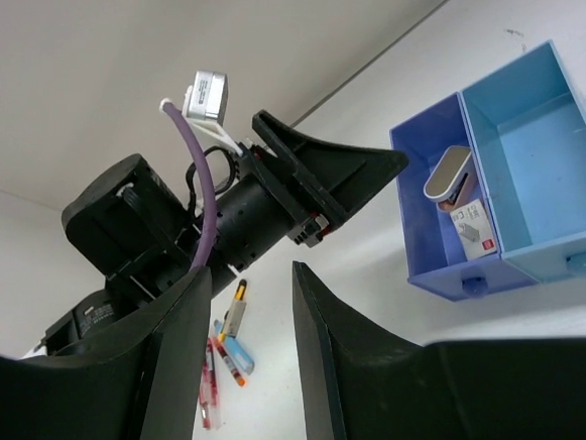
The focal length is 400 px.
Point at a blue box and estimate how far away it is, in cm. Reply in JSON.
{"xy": [523, 111], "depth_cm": 36.8}
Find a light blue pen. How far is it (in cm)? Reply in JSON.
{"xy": [237, 353], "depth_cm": 57.6}
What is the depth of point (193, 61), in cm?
61.9
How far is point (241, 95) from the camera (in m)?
0.673
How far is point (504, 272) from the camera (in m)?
0.300
